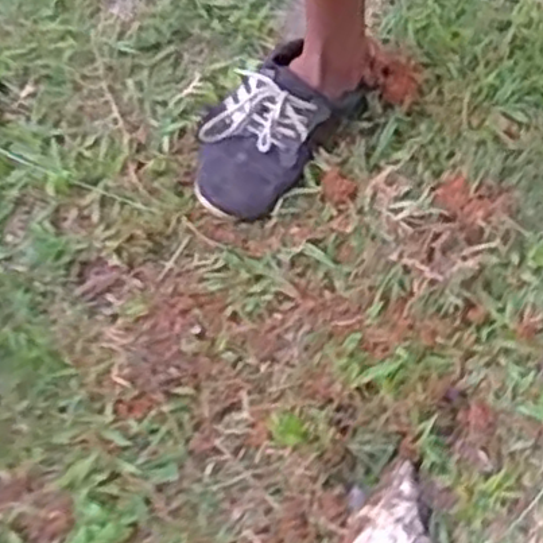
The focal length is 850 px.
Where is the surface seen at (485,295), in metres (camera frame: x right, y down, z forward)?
(0.213, 0.024, 0.822)

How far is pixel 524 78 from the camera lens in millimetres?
912

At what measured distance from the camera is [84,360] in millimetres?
811

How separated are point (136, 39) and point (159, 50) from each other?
2.7cm

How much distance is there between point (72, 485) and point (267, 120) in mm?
386

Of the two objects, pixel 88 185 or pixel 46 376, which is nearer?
pixel 46 376

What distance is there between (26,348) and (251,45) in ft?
1.31

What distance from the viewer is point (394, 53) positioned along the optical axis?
90.0cm

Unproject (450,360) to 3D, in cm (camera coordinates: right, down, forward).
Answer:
(17.2, 8.5, 79.1)

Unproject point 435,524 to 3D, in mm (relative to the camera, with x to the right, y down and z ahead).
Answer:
(150, 231, 749)

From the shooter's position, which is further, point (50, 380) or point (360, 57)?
point (360, 57)

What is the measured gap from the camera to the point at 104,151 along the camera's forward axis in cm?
89.3

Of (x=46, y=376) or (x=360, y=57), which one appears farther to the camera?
(x=360, y=57)

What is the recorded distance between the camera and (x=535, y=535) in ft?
2.44

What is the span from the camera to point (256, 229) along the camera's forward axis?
866 millimetres

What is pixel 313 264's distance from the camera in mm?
859

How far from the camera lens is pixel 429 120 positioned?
0.91 meters

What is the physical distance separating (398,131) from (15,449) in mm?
489

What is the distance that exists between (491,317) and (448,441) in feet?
0.43

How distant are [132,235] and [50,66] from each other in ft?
0.69

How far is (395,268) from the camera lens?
2.743 feet
